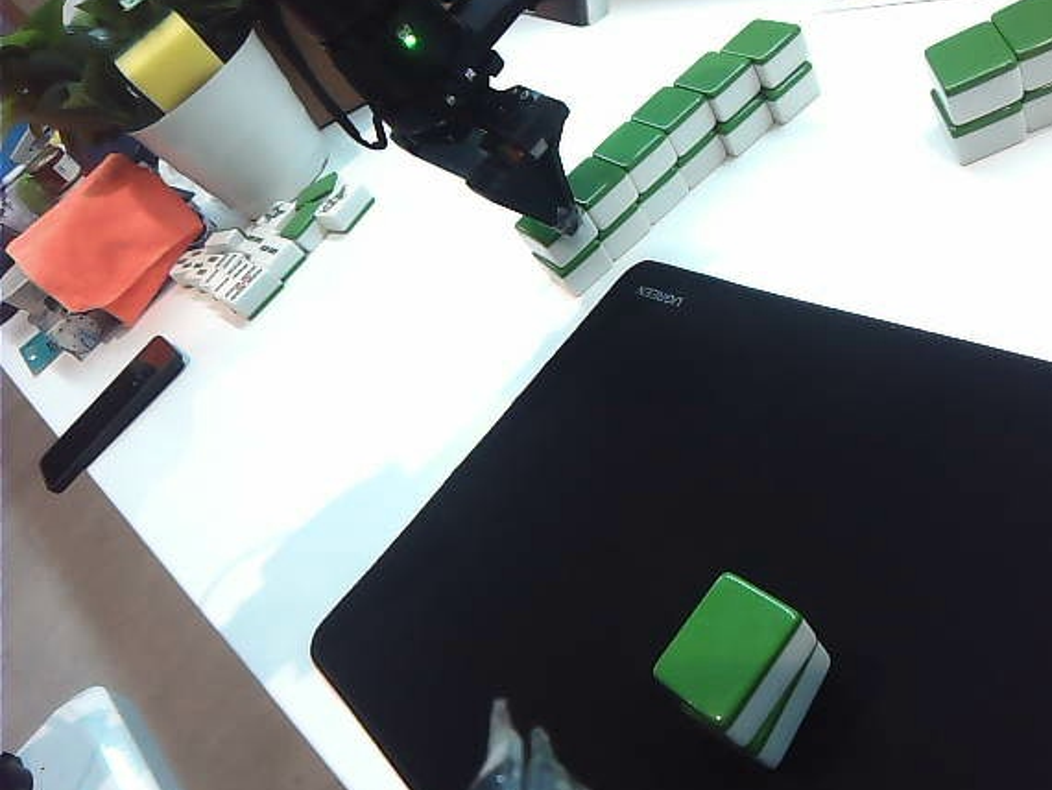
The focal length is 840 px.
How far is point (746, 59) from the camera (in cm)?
49.8
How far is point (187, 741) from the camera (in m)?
1.58
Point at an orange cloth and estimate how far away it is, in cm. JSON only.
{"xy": [104, 251], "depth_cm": 84.1}
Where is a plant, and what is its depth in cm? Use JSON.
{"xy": [63, 85], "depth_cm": 75.2}
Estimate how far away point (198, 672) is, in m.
1.68
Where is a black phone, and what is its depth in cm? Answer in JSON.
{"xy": [157, 364], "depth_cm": 74.5}
